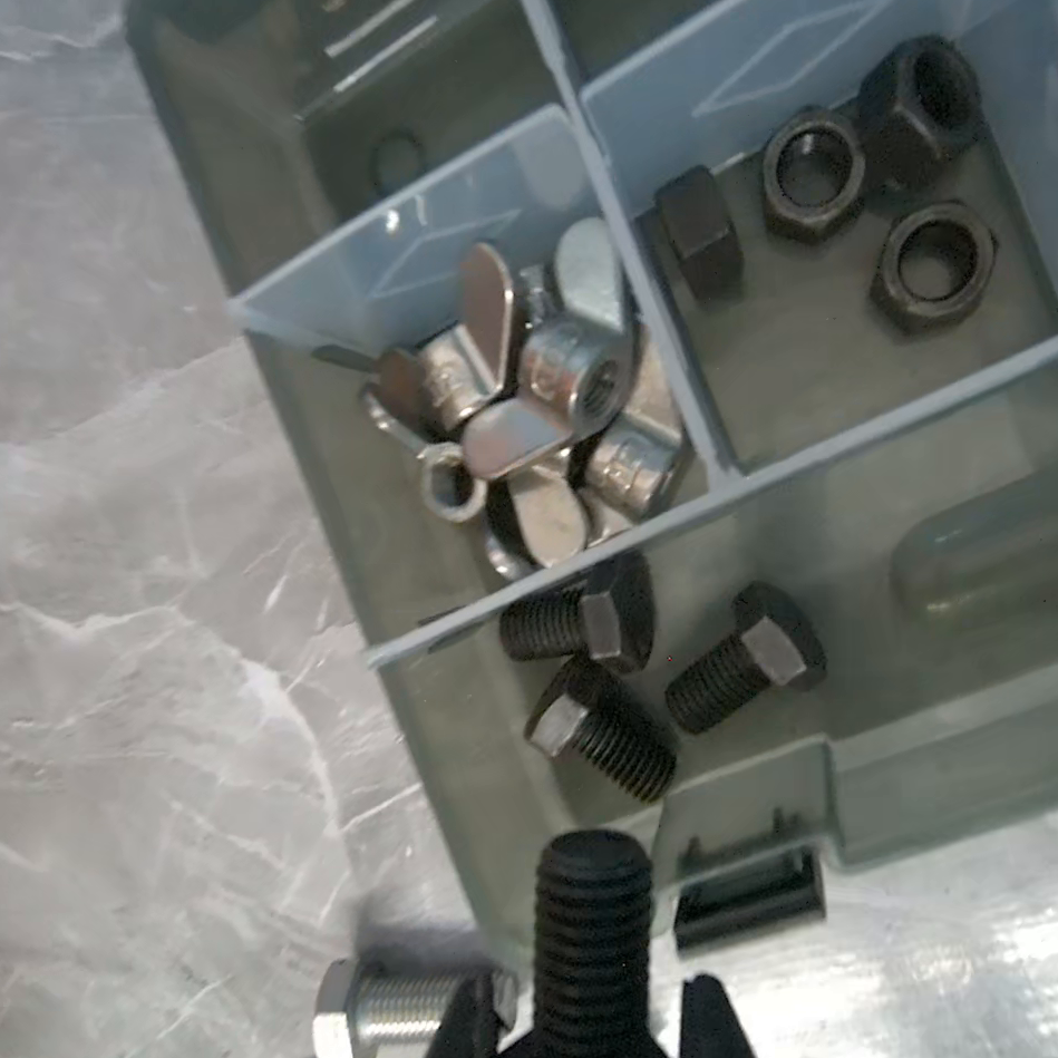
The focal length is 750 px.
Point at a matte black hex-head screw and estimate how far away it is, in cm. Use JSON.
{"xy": [766, 658], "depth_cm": 15.4}
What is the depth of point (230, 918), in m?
0.23
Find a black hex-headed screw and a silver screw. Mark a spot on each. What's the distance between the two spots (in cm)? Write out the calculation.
Black hex-headed screw: pixel (588, 718), depth ≈ 16.6 cm
Silver screw: pixel (372, 1007), depth ≈ 19.6 cm
Offset across the image ≈ 9.4 cm
Depth offset = 19.6 - 16.6 = 3.0 cm
Total distance = √(offset across the image² + depth offset²) = √(9.4² + 3.0²) = 9.9 cm
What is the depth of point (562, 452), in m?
0.16
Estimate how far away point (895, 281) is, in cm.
15.0
